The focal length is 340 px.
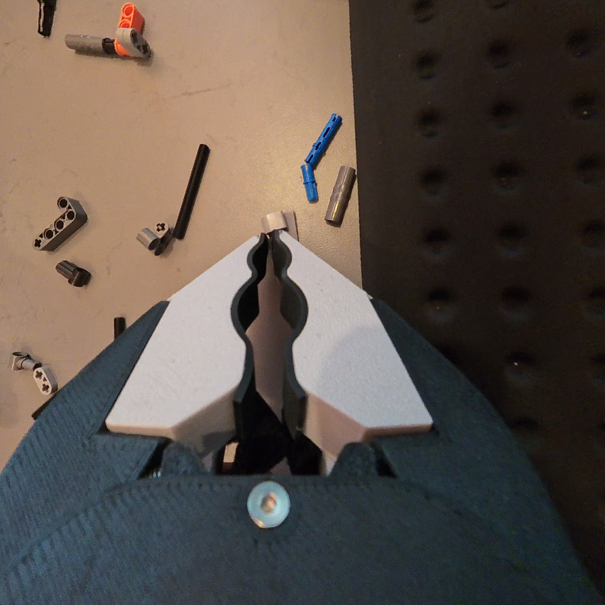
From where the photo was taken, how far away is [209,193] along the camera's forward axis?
0.507 feet

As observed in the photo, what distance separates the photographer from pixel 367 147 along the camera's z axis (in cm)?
13.0

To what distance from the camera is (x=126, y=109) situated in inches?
6.19

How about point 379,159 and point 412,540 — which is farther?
point 379,159

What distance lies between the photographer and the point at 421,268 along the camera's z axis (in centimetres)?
12.6

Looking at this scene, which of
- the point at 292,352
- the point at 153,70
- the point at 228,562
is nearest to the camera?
the point at 228,562

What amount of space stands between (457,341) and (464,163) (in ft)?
0.207

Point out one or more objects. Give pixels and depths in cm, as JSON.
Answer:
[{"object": "grey sleeve", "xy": [340, 194], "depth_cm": 14.0}, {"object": "black axle", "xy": [192, 189], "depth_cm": 15.1}, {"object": "tan table", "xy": [131, 114], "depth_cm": 15.7}, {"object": "dark dimpled mat", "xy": [512, 174], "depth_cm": 11.9}]

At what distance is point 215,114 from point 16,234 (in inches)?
5.19

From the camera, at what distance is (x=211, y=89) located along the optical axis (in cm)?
15.1

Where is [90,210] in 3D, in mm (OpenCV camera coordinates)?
(-113, -49, 164)

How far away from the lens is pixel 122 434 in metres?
0.062

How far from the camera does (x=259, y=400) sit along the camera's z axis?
0.157 meters

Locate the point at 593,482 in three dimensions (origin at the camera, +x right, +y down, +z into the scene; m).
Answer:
(0.091, 0.056, 0.123)

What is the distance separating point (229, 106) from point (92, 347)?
5.55 inches

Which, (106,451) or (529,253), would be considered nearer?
(106,451)

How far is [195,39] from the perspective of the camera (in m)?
0.150

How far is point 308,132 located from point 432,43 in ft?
0.181
